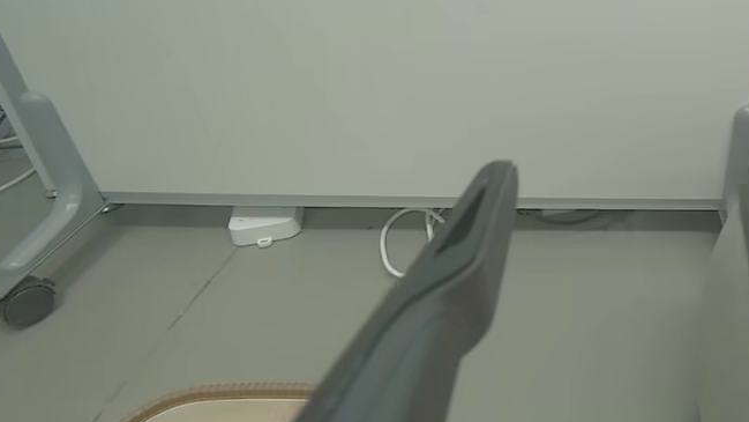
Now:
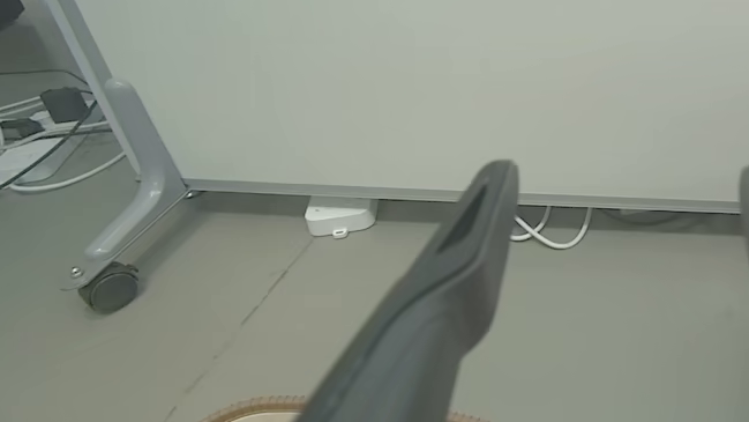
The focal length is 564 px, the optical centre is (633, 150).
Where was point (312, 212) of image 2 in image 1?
[235, 222]
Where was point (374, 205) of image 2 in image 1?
[299, 213]
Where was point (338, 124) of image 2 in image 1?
[262, 133]
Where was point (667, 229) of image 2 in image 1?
[588, 227]
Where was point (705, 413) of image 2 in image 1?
[620, 389]
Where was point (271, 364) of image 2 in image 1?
[197, 369]
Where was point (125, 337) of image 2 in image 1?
[42, 350]
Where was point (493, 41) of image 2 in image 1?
[416, 51]
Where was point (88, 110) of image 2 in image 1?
out of view
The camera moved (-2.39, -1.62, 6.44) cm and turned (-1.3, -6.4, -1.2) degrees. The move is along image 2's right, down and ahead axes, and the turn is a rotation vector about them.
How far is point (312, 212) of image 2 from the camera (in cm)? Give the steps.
In image 1: (235, 222)
Lens distortion: small
Without the rotation = (235, 222) rotated by (1.3, 6.4, 1.2) degrees = (322, 197)
Shift in y = 197 - 212 = -15 px
Pixels from centre = 197 - 150 = 47 px
Depth = (focal length * move down - pixels from centre * move ahead) / shift = (564 * (-1.62) - 47 * 6.44) / (-15) = (-913.68 - 302.68) / (-15) = -1216.36 / (-15) = 81.1 cm
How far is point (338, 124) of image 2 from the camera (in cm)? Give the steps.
In image 1: (262, 133)
Lens distortion: small
Without the rotation = (262, 133) rotated by (1.3, 6.4, 1.2) degrees = (347, 115)
Shift in x = 347 - 338 = 9 px, too small to triangulate
Depth: about 74.0 cm
